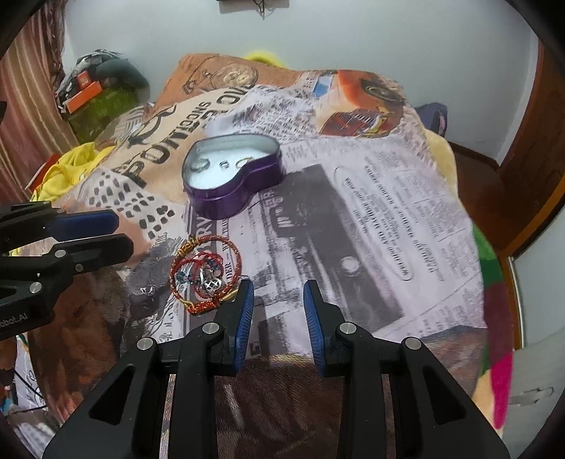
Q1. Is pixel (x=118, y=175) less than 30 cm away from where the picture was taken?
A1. yes

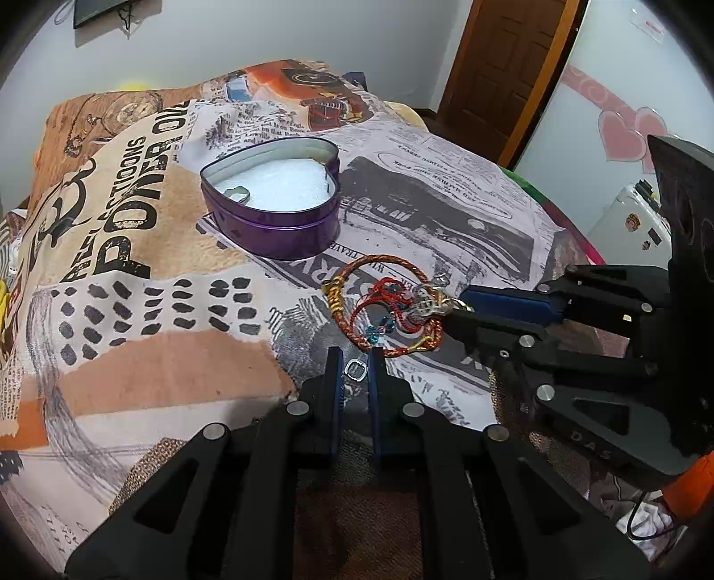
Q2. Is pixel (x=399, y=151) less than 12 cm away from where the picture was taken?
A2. no

